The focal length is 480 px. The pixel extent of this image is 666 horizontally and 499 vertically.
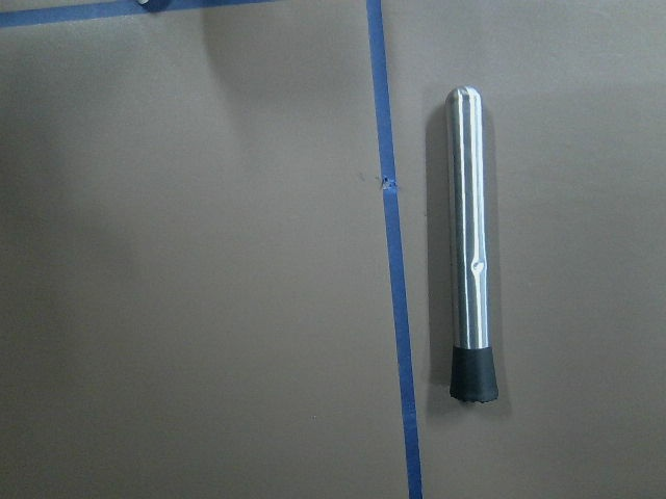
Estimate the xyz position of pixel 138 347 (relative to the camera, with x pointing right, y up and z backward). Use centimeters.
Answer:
(-13.5, -6.6, -33.6)

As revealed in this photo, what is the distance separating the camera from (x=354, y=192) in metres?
0.334

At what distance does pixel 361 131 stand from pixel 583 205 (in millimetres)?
163

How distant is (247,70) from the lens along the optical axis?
0.327m

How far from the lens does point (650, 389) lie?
347 millimetres

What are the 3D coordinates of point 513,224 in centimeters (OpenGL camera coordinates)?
(12.6, 2.0, -33.8)

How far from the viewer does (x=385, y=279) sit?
0.338 m

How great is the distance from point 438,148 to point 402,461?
22.3cm

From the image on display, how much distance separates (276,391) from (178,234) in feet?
0.423

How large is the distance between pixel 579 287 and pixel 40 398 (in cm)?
38.6

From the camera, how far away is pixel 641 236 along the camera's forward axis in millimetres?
340

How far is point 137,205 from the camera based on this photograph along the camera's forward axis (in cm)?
33.1

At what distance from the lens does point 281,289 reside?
33.7 cm

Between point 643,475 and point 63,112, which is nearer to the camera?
point 63,112

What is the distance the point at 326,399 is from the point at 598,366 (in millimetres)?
196

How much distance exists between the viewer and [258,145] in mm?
330

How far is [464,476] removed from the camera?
348 mm

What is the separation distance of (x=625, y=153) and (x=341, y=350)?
0.793 ft

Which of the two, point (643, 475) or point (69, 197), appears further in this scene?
point (643, 475)

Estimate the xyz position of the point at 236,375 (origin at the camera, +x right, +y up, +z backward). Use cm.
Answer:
(-6.8, -8.7, -33.9)
